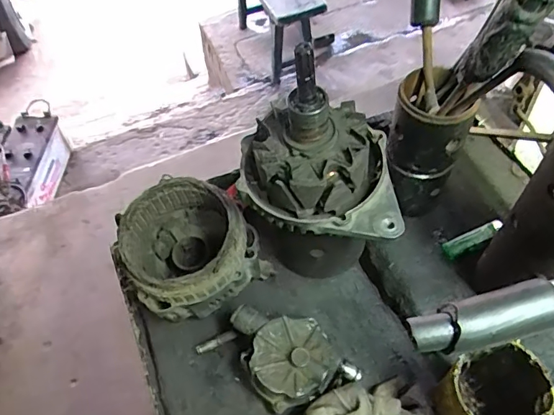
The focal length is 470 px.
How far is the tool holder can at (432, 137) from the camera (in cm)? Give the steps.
Edges: (477, 100), (426, 212)
Actual span ~ 13.9 cm
Apparent span = sqrt((477 - 426)**2 + (212 - 100)**2) = 123 px
Depth = focal length * actual span / apparent span = 470 * 13.9 / 123 = 53.1 cm
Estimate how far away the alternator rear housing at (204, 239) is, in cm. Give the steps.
Edges: (146, 189), (220, 307)
Actual span ~ 15.4 cm
Apparent span = sqrt((220 - 146)**2 + (307 - 189)**2) = 139 px
Depth = focal length * actual span / apparent span = 470 * 15.4 / 139 = 52.1 cm
